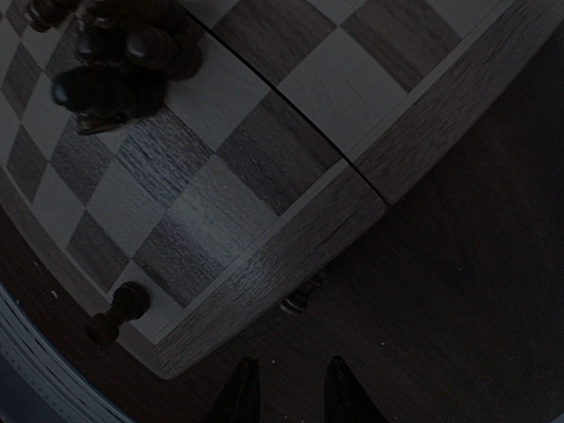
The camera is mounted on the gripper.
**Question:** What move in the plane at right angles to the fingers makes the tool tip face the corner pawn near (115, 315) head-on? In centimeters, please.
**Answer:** Left 6.9 cm; up 0.9 cm

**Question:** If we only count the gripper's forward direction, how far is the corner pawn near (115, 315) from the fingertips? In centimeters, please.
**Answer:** Approx. 1.1 cm

